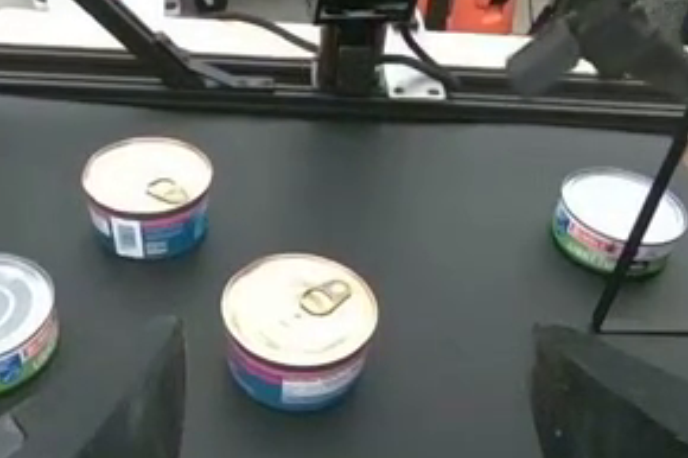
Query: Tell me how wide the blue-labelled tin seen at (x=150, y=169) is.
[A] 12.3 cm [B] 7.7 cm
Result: [B] 7.7 cm
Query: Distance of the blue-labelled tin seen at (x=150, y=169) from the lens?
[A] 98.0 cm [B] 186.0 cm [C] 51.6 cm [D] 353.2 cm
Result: [C] 51.6 cm
